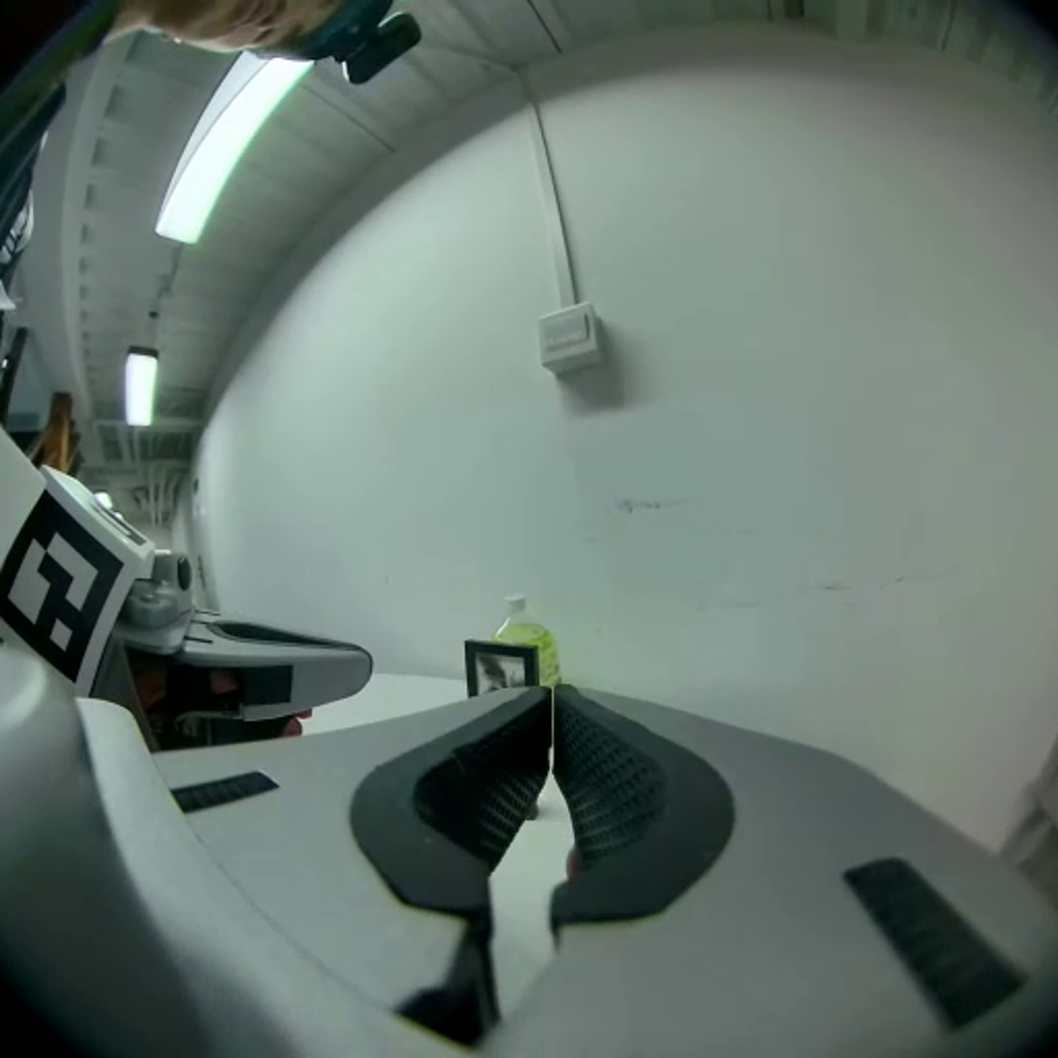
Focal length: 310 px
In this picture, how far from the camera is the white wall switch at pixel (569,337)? around 41.8 cm
